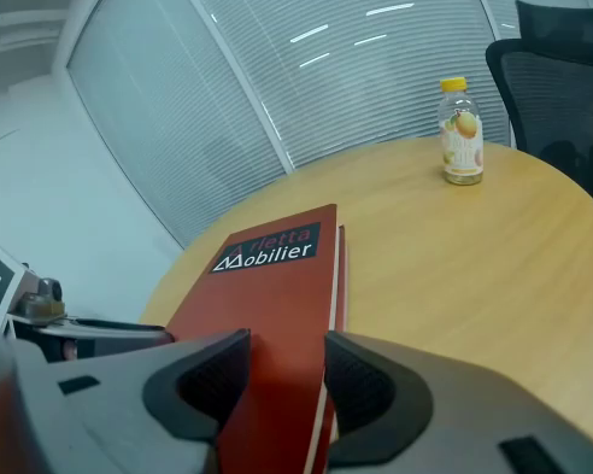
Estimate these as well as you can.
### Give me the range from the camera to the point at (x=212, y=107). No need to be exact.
About 68 centimeters

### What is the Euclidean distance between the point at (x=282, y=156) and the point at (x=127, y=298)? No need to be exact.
About 136 centimeters

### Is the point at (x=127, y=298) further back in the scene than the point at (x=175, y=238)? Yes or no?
No

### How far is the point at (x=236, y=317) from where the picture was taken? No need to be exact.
About 13 centimeters

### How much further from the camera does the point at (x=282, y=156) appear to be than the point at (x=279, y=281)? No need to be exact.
About 64 centimeters

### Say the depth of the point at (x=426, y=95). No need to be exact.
About 53 centimeters

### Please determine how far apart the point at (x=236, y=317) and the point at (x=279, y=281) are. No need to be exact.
About 4 centimeters

